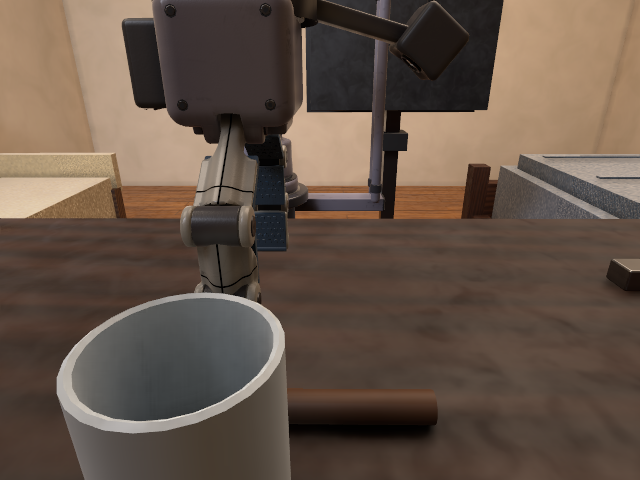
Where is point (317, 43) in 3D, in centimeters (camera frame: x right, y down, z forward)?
(-0.7, -58.9, 120.4)

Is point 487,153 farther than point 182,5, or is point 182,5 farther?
point 487,153

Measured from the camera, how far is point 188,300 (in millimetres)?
129

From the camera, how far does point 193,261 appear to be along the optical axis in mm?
364

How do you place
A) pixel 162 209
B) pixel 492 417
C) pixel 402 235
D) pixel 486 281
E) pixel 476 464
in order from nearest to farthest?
1. pixel 476 464
2. pixel 492 417
3. pixel 486 281
4. pixel 402 235
5. pixel 162 209

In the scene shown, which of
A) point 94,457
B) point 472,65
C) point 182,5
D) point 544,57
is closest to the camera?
point 94,457

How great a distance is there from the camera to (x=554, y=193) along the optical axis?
176.2cm

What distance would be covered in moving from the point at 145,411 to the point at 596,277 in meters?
0.351

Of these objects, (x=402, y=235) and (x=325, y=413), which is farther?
(x=402, y=235)

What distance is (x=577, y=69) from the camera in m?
3.842

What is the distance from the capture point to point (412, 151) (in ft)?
13.646

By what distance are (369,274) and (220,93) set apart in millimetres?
220

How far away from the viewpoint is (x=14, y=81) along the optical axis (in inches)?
122.82

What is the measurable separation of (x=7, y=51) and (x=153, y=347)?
400.8cm

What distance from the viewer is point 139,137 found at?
4.143 m

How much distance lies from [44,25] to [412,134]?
3.458 metres

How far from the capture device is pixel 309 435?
0.618 ft

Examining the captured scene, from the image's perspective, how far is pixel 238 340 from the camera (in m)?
0.133

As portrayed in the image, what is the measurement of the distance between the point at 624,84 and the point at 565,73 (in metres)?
0.515

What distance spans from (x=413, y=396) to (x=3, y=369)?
9.07 inches

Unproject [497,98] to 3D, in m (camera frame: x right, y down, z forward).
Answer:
(1.746, -1.392, 3.951)

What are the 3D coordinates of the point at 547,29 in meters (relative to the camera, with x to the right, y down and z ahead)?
(2.105, -1.948, 3.717)

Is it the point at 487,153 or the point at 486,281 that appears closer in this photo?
the point at 486,281
